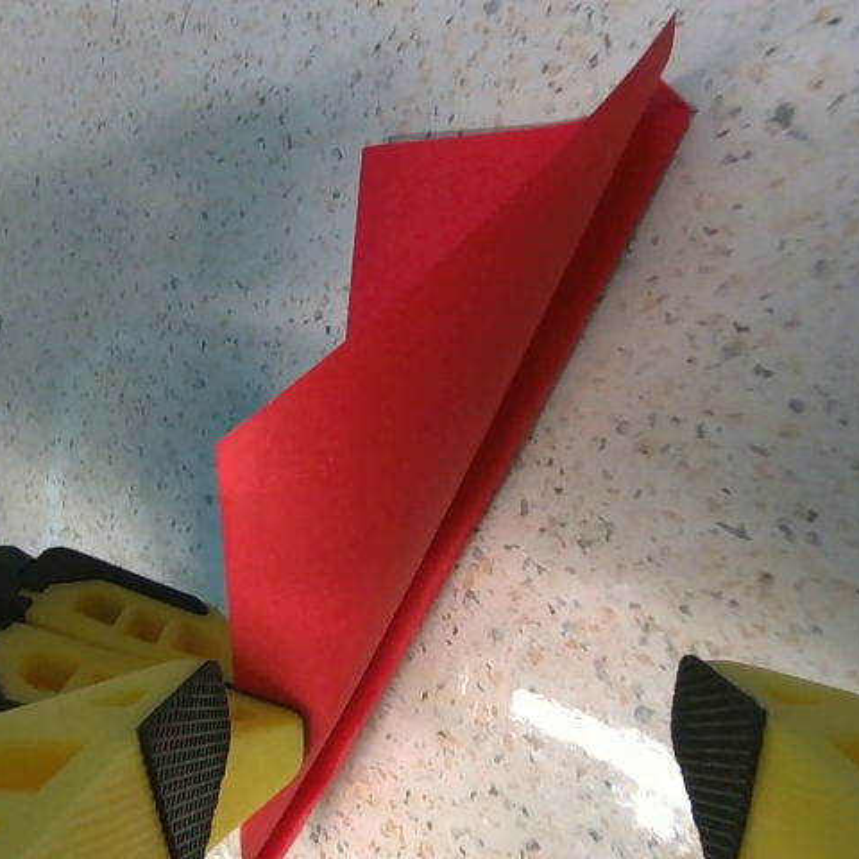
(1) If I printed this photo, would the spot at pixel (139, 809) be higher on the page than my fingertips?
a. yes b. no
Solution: b
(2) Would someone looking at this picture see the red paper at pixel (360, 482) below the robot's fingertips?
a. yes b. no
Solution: b
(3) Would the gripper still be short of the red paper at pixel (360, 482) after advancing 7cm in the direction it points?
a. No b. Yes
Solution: a
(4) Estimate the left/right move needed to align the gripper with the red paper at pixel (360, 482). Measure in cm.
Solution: 1.6cm left
